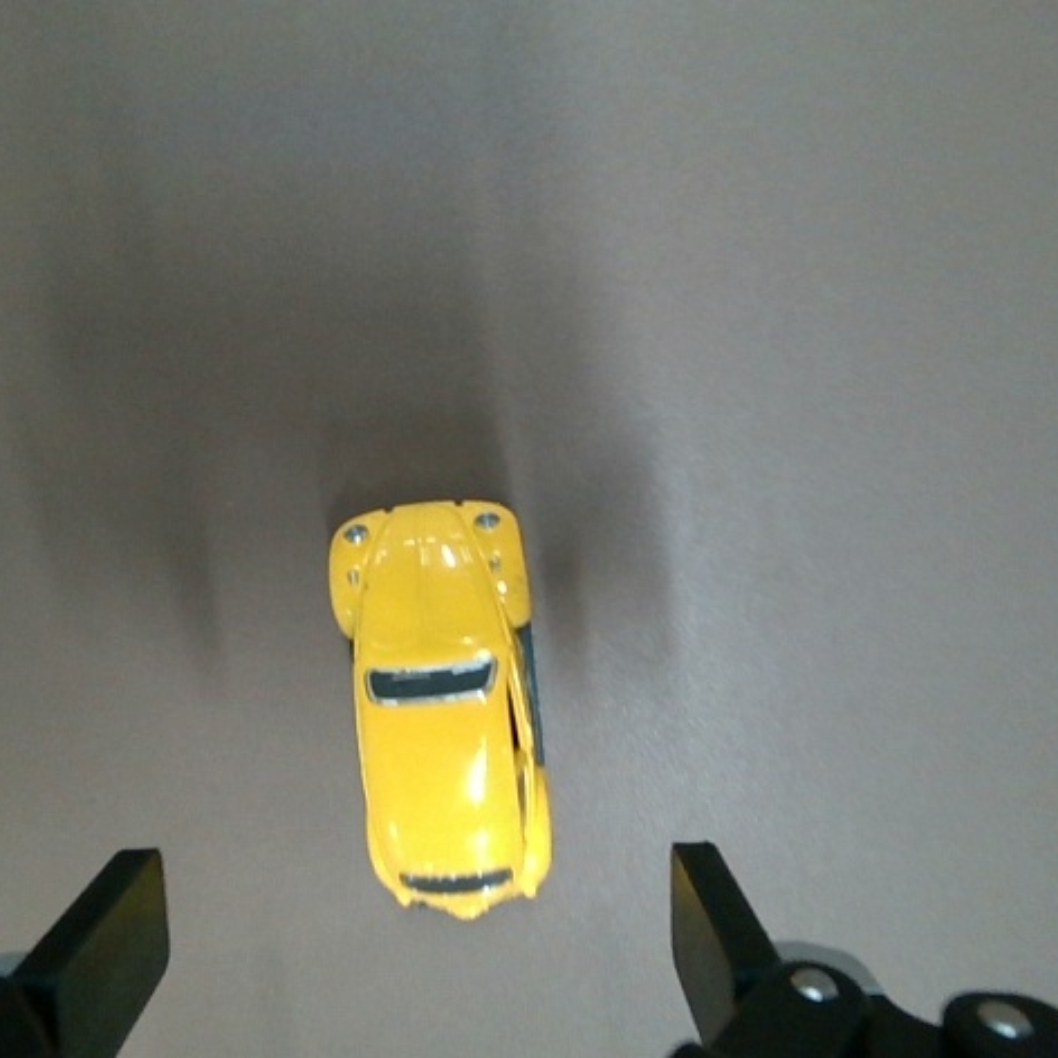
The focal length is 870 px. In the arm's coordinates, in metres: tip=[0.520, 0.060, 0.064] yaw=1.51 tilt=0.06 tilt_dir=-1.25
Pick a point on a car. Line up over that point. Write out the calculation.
Car: at (440, 713)
Going straight down, the gripper lands at: (428, 825)
Gap right in the image ≈ 0.004 m
Gap up in the image ≈ 0.024 m
Image right, in the arm's axes = (cos(yaw), sin(yaw)) = (cos(1.51), sin(1.51)) = (0.061, 0.998)
Image up, in the arm's axes = (-sin(yaw), cos(yaw)) = (-0.998, 0.061)
Move = gap right * image right + gap up * image up = 0.004 * (0.061, 0.998) + 0.024 * (-0.998, 0.061) = (-0.024, 0.005) m
Goal = tip + move = (0.520, 0.060) + (-0.024, 0.005) = (0.496, 0.065) m
Distance to move = sqrt((-0.024)^2 + 0.005^2) = 0.025 m
Already lined up (within 0.02 m)? 0.025 >= 0.02, so no
